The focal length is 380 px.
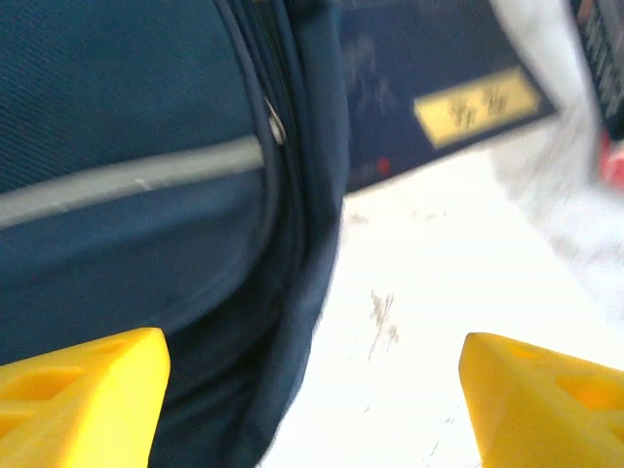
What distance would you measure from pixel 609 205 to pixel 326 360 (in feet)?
0.85

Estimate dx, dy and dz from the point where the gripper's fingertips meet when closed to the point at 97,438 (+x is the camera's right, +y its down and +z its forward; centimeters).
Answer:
(-3.9, 0.7, -2.8)

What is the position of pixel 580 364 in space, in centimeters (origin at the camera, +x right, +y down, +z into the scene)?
(5.3, 2.6, 7.4)

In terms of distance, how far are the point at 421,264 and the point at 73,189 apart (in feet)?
0.63

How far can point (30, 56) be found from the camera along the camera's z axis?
0.14 metres

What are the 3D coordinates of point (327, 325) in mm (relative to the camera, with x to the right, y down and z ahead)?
(9, 53, 217)

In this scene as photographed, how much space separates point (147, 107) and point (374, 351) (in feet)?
0.56

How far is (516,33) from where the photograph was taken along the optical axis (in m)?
0.30

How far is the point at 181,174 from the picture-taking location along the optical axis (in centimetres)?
14.3

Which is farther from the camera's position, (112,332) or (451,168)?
(451,168)

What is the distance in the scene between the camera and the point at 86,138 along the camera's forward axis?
0.14 meters

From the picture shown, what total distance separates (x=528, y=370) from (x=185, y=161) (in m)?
0.13

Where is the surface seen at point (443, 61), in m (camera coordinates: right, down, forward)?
(0.091, -0.117, 0.259)

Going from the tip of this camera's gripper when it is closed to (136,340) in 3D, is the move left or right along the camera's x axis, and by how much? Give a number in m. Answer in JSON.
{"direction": "left", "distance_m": 0.039}

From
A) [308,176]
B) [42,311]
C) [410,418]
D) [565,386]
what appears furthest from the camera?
[410,418]

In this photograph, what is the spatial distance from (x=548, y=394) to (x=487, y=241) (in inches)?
8.30

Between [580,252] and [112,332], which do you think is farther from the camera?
[580,252]

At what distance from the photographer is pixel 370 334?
22.3 centimetres

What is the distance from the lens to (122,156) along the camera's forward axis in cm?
13.9

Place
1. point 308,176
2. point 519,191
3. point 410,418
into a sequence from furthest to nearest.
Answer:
point 519,191 → point 410,418 → point 308,176

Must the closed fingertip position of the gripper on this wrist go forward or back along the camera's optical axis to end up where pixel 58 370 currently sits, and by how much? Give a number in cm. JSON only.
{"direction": "back", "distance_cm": 2.4}

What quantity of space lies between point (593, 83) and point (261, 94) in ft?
0.95

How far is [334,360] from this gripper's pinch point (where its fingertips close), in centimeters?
12.7

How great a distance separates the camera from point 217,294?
0.474ft

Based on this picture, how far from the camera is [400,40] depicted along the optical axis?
253 millimetres

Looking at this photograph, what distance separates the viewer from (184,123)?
14.8 centimetres

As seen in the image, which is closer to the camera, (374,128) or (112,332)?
(112,332)
